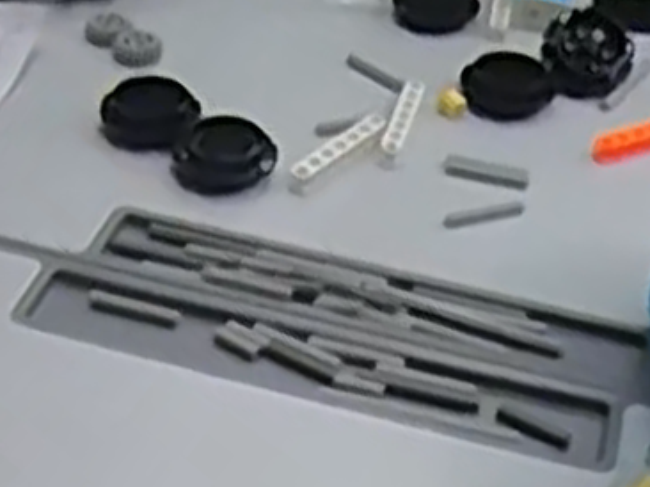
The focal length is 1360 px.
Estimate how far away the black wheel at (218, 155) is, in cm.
65.0
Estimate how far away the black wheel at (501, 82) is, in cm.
70.7
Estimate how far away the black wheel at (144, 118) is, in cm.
66.8
